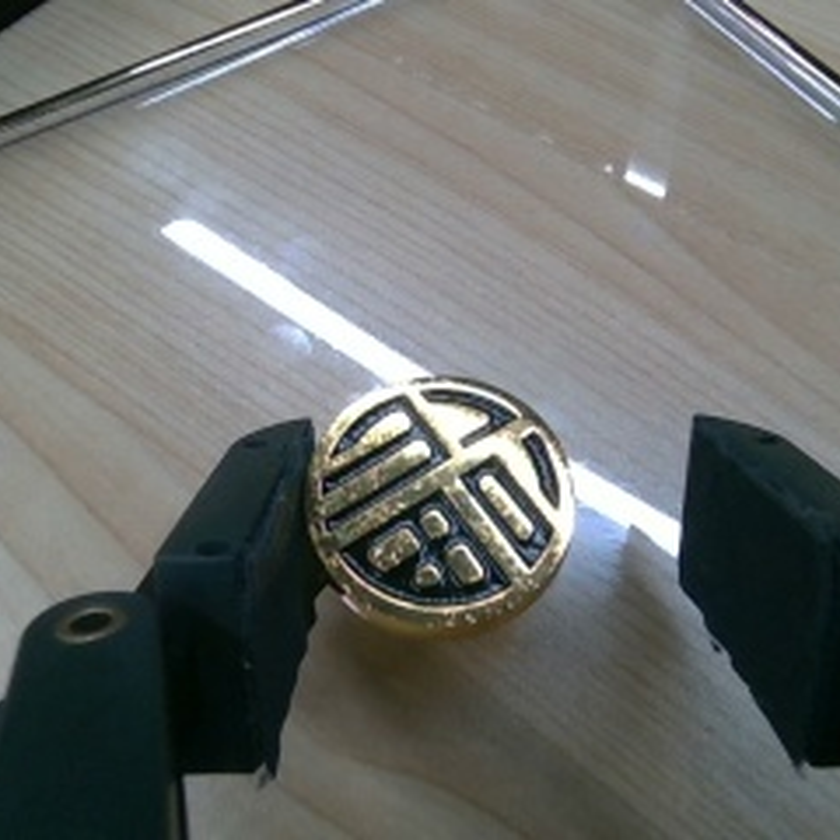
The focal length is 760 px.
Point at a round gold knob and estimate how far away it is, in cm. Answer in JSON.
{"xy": [439, 481], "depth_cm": 8.2}
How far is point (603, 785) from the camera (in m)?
0.103
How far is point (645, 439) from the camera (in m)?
0.127
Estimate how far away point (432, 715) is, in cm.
10.7
